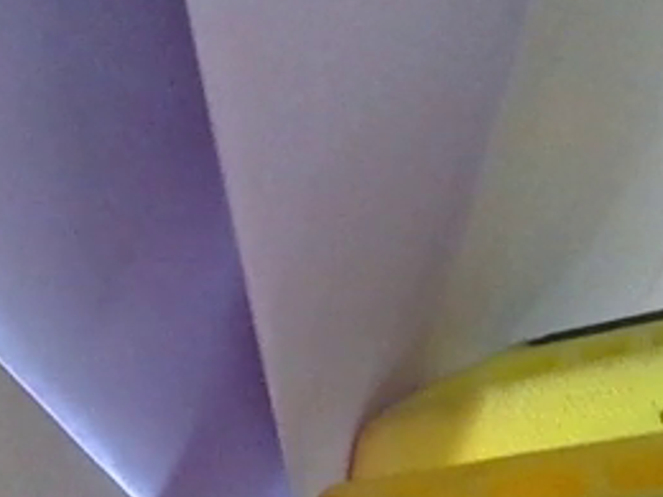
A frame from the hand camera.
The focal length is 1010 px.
camera-to-point at 340,490 distance: 0.123 metres
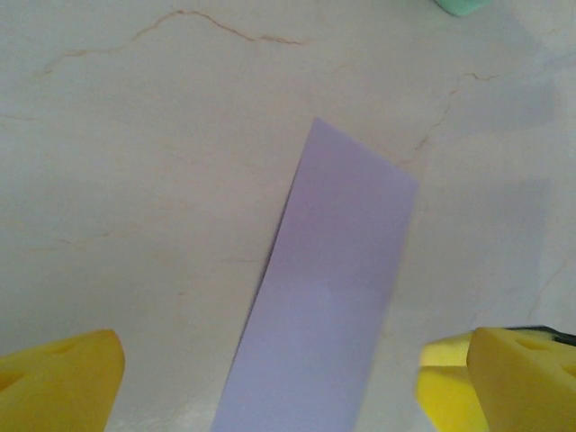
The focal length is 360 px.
camera-to-point at 195,241 distance: 0.166 metres
